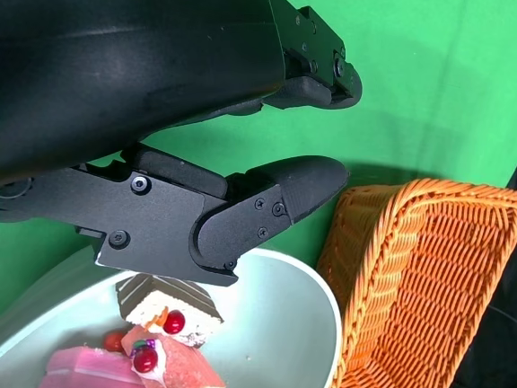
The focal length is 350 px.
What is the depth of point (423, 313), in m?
0.344
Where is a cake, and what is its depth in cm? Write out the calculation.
Position in the image: (153, 301)
Endpoints: (117, 288), (220, 325)
Span in the image = √((220 − 117)² + (325 − 288)²) = 109 px
Actual span ≈ 6.2 cm
Depth = focal length × actual span / span in the image = 350 × 6.2 / 109 = 19.9 cm
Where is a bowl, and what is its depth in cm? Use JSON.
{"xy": [276, 349], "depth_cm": 25.0}
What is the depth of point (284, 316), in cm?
24.3
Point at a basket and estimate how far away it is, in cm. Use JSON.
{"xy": [416, 255], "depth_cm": 34.7}
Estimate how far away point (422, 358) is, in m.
0.345
